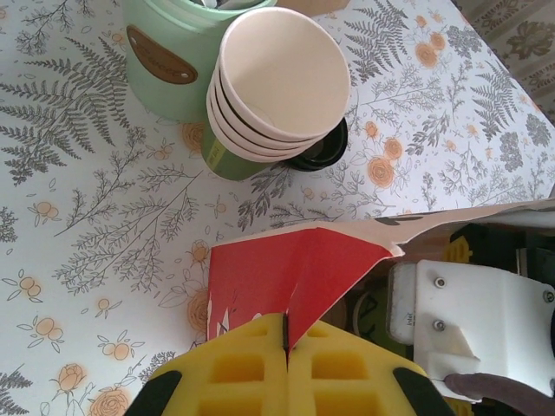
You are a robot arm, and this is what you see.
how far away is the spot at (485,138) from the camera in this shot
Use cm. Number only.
51.1
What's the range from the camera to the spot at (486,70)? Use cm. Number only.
54.7
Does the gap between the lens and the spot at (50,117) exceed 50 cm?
no
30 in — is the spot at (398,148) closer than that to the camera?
yes
